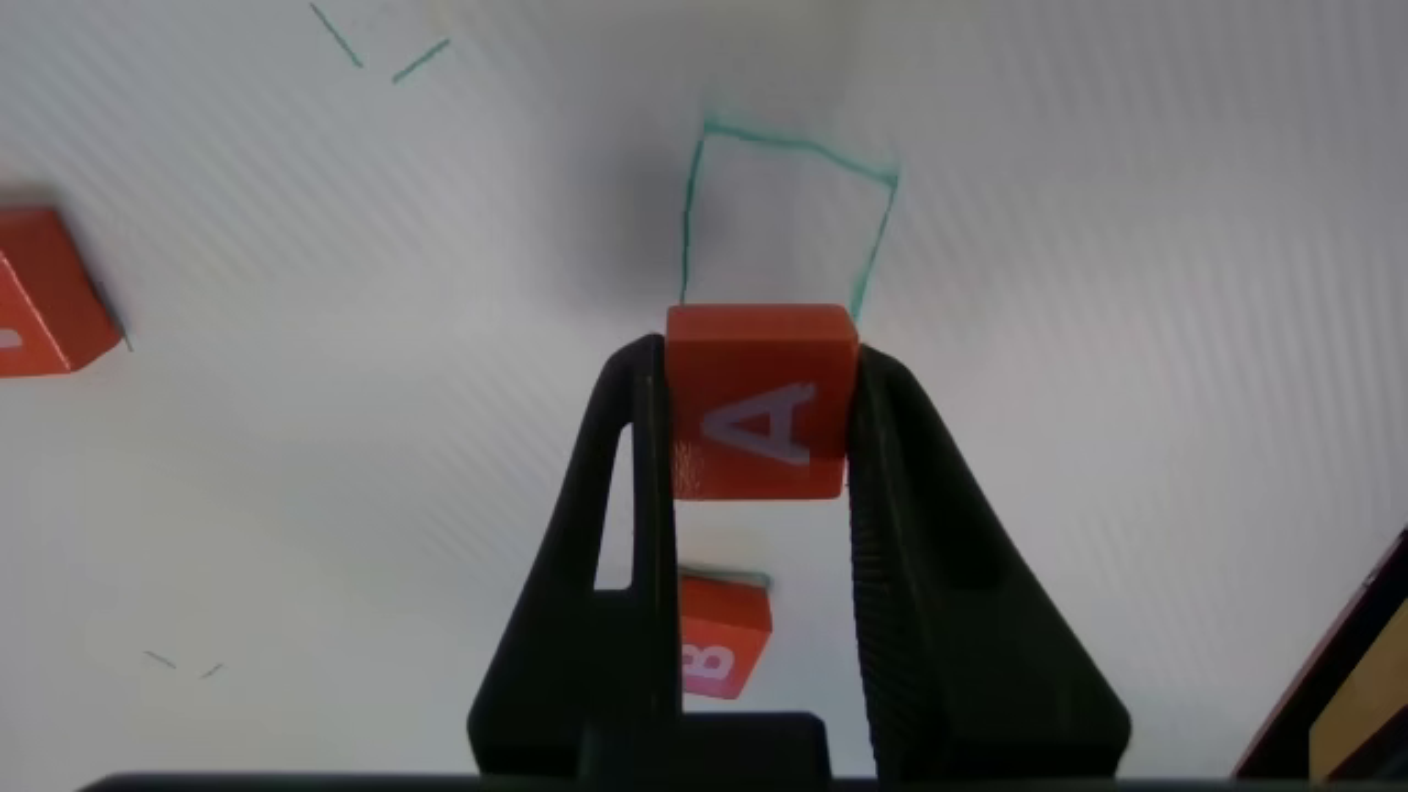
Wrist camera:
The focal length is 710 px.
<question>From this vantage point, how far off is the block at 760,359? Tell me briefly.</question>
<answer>The estimated depth of the block at 760,359 from the camera is 0.106 m.</answer>
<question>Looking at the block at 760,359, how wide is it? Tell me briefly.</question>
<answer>A grasp on the block at 760,359 requires a jaw opening of about 0.027 m.</answer>
